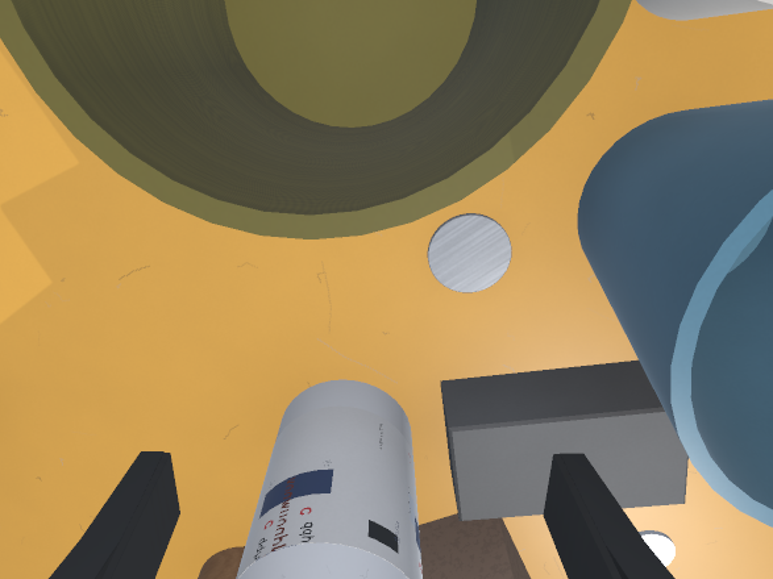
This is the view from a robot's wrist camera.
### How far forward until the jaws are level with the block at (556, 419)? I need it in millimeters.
Around 39 millimetres to go.

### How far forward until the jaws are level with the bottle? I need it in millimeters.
Around 15 millimetres to go.

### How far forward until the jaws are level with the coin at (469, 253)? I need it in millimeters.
Around 64 millimetres to go.

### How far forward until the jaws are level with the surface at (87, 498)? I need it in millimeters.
Around 71 millimetres to go.

